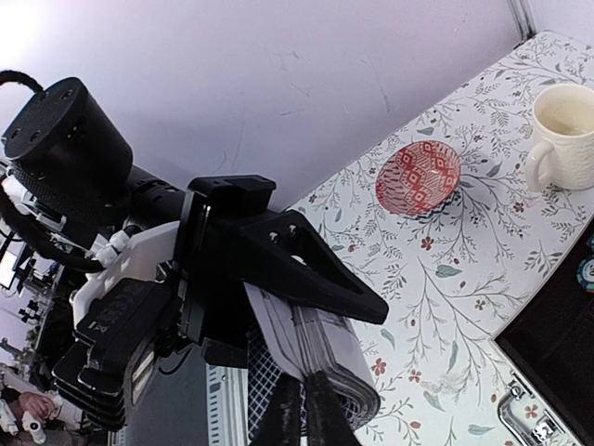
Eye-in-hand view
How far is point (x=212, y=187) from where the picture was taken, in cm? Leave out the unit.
14

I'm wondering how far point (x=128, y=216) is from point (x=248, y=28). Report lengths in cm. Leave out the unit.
41

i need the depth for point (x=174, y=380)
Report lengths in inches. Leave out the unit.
21

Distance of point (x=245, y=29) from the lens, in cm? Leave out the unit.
44

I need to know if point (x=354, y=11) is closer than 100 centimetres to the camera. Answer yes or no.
Yes

